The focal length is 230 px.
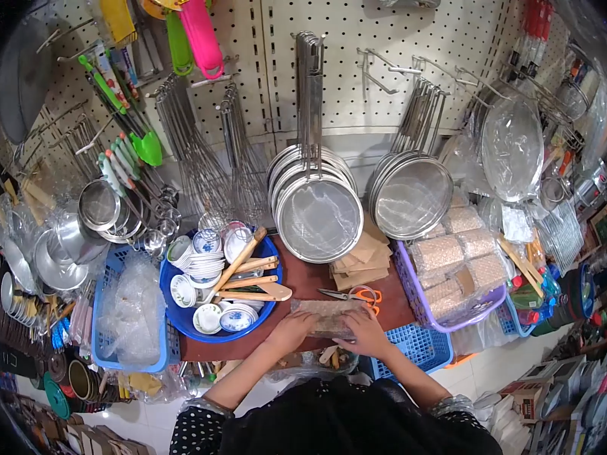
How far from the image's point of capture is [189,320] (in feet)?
1.750

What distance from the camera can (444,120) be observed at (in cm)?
47.4

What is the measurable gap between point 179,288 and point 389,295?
2.034 feet

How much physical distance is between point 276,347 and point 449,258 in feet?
1.560

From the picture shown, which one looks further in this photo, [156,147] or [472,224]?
[472,224]

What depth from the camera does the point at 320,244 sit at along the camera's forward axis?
1.456 ft

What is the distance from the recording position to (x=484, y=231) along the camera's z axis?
1.840 feet

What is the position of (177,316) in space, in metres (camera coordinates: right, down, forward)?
(-0.346, 0.241, 0.537)

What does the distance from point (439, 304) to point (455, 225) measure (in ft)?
0.769

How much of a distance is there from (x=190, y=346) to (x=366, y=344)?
0.510 meters

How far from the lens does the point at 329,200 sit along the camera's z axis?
440 millimetres

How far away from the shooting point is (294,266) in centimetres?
72.3

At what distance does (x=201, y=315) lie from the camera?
567mm

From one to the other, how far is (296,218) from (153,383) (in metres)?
0.982

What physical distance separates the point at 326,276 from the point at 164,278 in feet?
1.608

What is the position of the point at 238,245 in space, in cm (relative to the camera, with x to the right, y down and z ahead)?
(-16.4, 4.5, 57.1)

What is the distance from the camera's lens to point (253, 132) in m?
0.457

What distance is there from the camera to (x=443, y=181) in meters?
0.491

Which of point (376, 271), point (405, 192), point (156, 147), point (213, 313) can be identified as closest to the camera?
point (156, 147)

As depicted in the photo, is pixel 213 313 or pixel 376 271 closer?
pixel 213 313

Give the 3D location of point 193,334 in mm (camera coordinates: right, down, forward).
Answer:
(-291, 279, 520)

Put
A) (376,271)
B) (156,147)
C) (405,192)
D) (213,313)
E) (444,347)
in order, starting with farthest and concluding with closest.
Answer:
(444,347), (376,271), (213,313), (405,192), (156,147)
